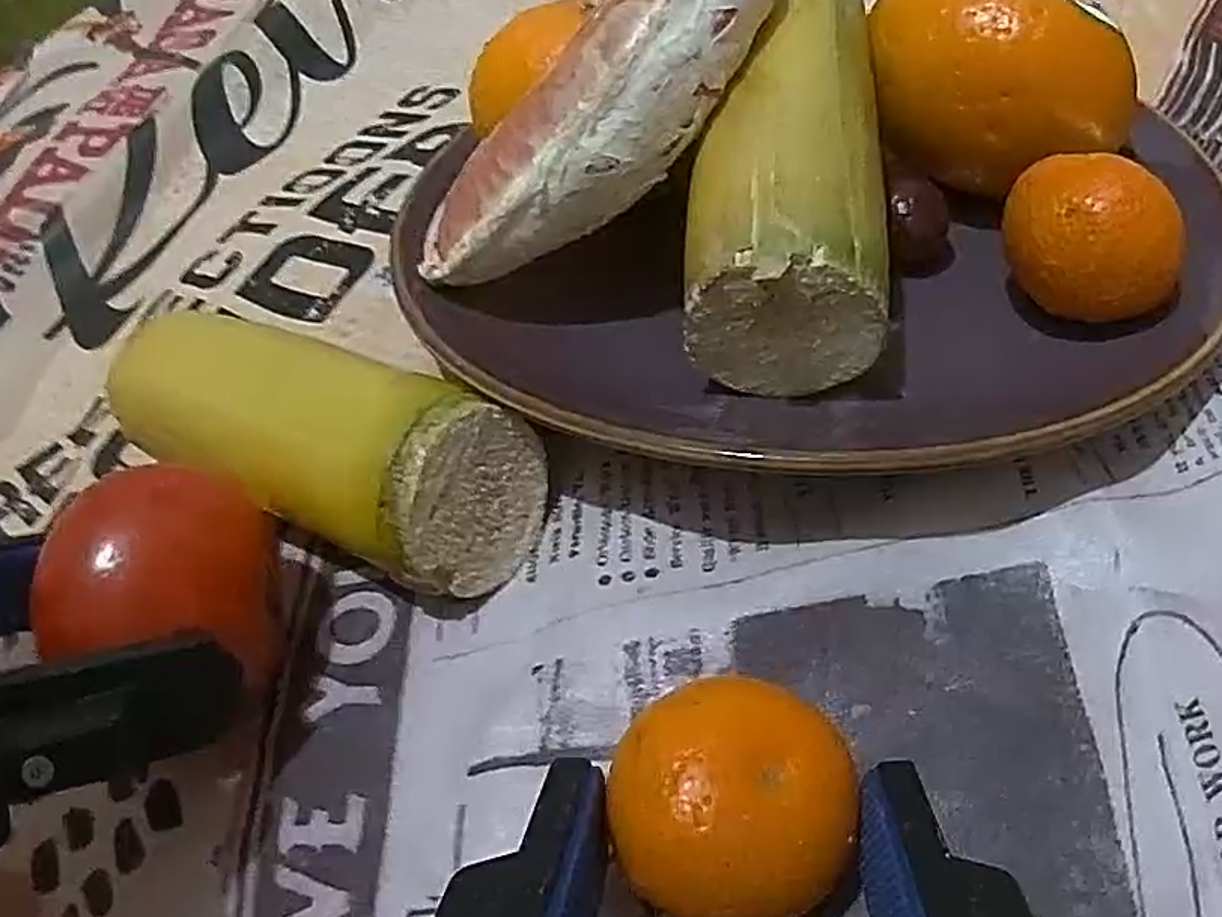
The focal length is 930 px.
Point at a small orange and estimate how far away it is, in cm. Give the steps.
Pixel: (730, 780)
Opposite edges: (608, 804), (857, 804)
Size in the image = 857 − 608 = 249 px
True size ≈ 3.1 cm
Depth = focal length × true size ÷ size in the image = 930 × 3.1 ÷ 249 = 11.6 cm
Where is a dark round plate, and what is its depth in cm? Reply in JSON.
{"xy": [580, 339], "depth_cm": 18.3}
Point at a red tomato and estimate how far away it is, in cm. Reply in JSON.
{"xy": [161, 550], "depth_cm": 13.2}
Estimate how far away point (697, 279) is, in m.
0.15
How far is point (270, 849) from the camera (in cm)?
13.6
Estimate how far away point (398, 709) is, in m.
0.15
